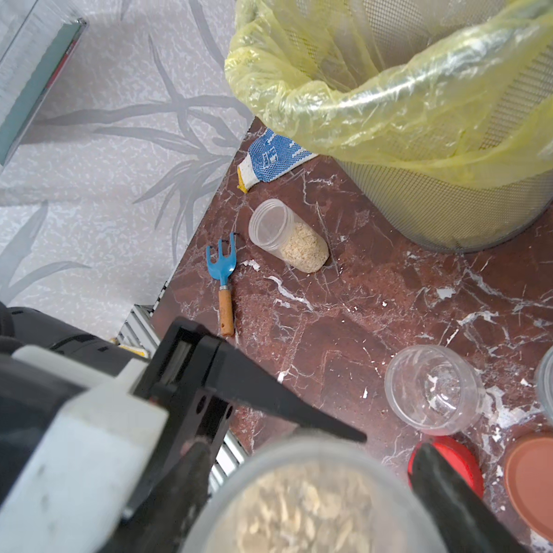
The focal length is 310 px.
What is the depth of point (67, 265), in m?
0.647
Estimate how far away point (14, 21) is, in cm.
47.1
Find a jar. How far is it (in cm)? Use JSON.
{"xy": [279, 231], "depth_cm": 44.0}
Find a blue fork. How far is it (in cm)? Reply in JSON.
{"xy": [221, 267], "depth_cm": 60.2}
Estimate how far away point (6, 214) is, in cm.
55.3
